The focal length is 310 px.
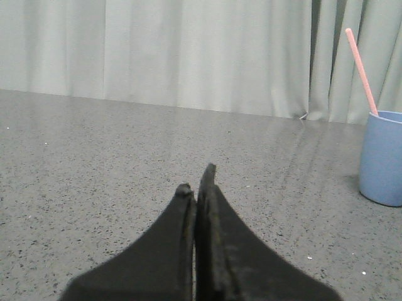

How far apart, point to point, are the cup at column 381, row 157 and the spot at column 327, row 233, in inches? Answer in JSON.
{"answer_in": 4.9}
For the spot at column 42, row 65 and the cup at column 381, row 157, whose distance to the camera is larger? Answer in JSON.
{"answer": "spot at column 42, row 65"}
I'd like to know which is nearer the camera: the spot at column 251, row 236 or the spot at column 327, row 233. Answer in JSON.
{"answer": "spot at column 251, row 236"}
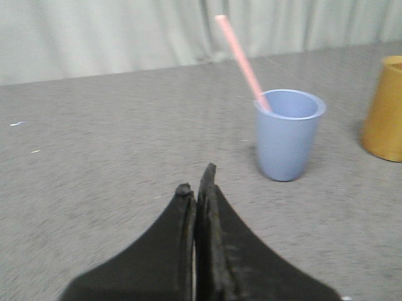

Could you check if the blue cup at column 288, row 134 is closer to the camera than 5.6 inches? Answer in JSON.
{"answer": false}
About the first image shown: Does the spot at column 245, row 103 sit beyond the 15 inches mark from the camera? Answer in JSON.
{"answer": true}
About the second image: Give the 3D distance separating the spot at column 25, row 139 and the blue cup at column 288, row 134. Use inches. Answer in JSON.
{"answer_in": 16.0}
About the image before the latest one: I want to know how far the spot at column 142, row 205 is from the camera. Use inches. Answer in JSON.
{"answer_in": 12.7}
